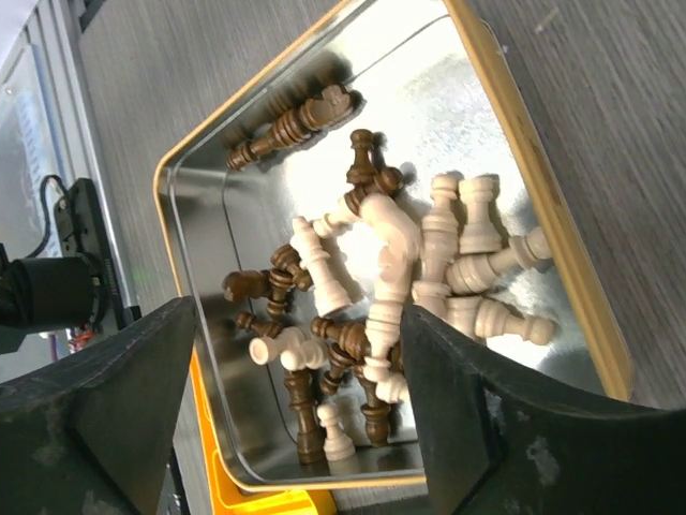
Q1. Determine whether point (x=452, y=207) or point (x=35, y=431) is closer to the camera.
A1. point (x=35, y=431)

Q2. In terms of distance to the camera, which is greater: point (x=383, y=271) or point (x=567, y=223)?
A2. point (x=383, y=271)

Q3. Which one is more distant from the lens: point (x=627, y=155) or point (x=138, y=243)?
A3. point (x=138, y=243)

Q4. What's the z-distance of point (x=614, y=62) from the camera? Round it.
A4. approximately 18 cm

Q5. How much distance lies between point (x=627, y=155) and point (x=614, y=62), point to point? Round it.
A5. approximately 4 cm

